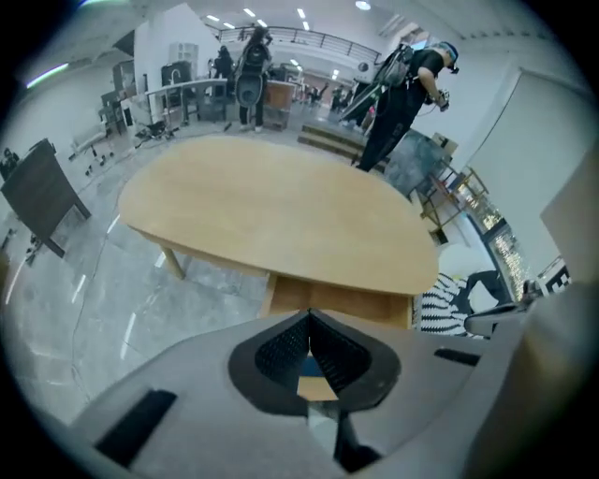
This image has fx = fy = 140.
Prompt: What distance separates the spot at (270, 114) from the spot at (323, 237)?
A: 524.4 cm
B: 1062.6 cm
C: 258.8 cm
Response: C

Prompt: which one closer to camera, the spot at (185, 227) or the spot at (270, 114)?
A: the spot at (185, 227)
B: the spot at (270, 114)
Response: A

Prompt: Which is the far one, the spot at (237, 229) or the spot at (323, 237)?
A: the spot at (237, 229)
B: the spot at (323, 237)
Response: B

